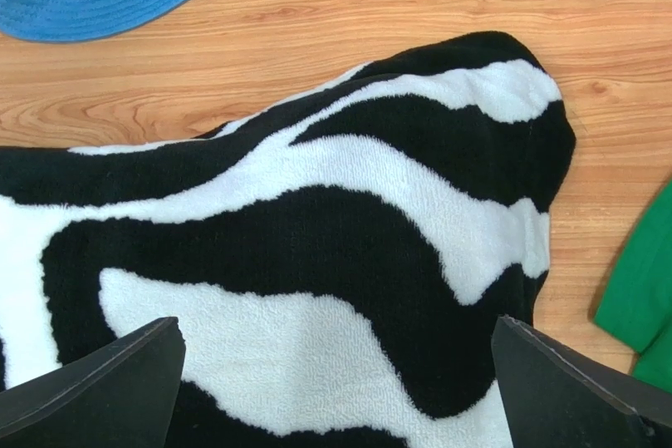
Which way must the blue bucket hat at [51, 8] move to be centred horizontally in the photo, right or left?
right
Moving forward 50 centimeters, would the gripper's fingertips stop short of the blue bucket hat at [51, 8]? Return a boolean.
False
